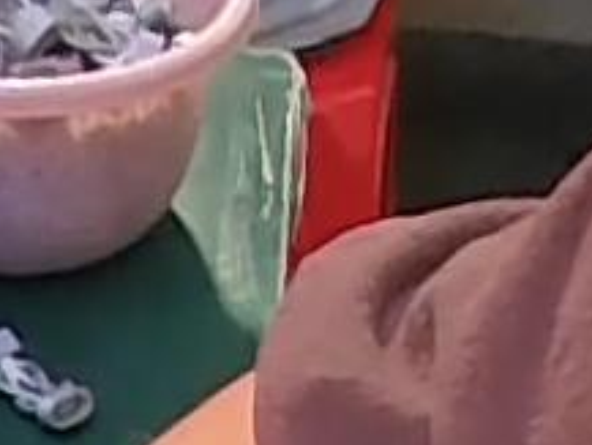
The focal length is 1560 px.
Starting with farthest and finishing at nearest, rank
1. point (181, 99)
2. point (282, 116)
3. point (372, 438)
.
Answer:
1. point (282, 116)
2. point (181, 99)
3. point (372, 438)

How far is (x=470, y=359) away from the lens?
0.29 meters

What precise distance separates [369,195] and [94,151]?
2.769 ft

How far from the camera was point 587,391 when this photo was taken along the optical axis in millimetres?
265

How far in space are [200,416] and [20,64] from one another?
159 millimetres

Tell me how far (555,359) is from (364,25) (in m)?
1.04

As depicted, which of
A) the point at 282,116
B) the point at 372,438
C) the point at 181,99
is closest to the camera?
the point at 372,438

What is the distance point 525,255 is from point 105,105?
0.18 metres

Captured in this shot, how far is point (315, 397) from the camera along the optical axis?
1.031 ft

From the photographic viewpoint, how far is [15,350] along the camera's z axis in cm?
45.9

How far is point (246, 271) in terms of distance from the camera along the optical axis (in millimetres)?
528

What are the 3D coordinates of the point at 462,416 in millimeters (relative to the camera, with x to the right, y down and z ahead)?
(30, 35, 282)

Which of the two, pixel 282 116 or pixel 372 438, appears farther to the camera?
pixel 282 116

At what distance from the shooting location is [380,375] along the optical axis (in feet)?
1.04

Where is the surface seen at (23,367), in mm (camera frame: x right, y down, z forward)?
(-80, 43, 456)

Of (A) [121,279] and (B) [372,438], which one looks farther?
(A) [121,279]

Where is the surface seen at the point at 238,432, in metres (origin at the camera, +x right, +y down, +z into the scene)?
(-0.013, 0.047, 0.349)

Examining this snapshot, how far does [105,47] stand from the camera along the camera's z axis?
0.47 meters

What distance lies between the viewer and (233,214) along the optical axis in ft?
1.82

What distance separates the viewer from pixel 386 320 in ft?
1.10

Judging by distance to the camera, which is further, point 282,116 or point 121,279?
point 282,116

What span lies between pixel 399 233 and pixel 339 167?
2.827 ft

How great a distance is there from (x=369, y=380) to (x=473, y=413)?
1.50 inches
